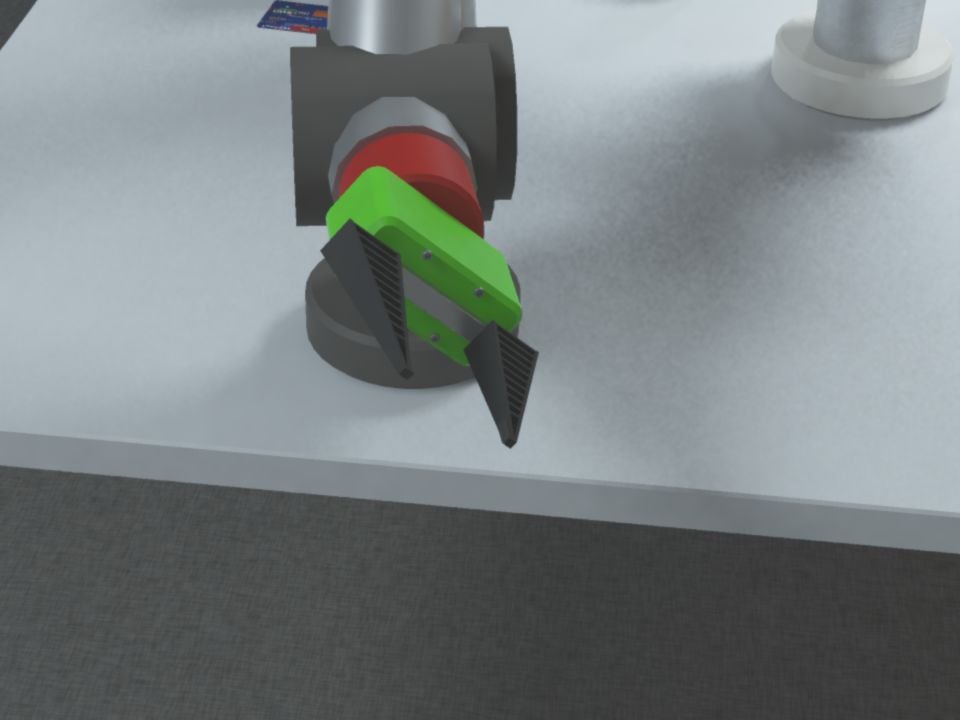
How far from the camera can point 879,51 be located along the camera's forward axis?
1.405 m

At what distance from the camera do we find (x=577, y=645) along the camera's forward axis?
6.429ft

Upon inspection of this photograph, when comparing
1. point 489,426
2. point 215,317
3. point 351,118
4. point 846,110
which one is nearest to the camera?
point 351,118

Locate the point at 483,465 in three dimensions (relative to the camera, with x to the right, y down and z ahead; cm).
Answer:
(0.2, 6.0, 105.7)

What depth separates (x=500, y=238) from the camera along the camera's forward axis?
1258 millimetres

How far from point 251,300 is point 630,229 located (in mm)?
269

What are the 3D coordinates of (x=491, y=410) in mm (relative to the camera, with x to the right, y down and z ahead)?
(5, 23, 857)

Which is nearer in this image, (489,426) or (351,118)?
(351,118)

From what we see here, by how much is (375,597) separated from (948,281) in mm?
946

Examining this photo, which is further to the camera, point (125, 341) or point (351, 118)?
point (125, 341)

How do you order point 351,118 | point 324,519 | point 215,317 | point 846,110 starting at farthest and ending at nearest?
1. point 324,519
2. point 846,110
3. point 215,317
4. point 351,118

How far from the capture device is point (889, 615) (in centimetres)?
200.9

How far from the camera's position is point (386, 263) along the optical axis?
0.859 m

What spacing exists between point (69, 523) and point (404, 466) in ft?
3.719

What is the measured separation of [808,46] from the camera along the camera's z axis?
143.4cm

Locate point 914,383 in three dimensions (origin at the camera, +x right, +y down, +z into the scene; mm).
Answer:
(267, 14, 1132)

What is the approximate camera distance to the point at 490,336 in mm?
896

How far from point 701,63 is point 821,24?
0.107m

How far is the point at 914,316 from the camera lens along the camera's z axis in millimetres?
1193

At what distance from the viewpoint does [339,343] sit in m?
1.110

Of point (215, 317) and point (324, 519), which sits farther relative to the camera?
point (324, 519)

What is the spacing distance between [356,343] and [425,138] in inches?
6.95

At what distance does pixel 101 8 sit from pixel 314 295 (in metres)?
0.526
